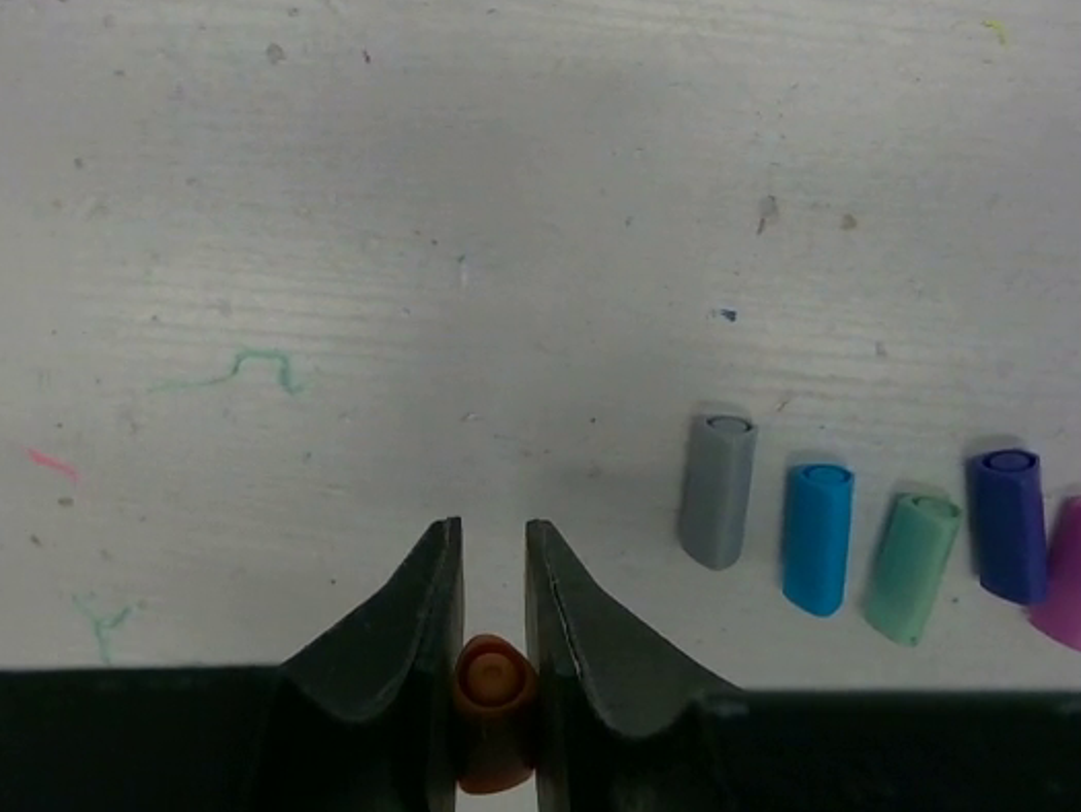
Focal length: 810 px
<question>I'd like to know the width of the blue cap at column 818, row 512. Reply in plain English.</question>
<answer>My estimate is 0.012 m.</answer>
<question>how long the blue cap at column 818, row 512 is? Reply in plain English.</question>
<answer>It's 0.032 m long.</answer>
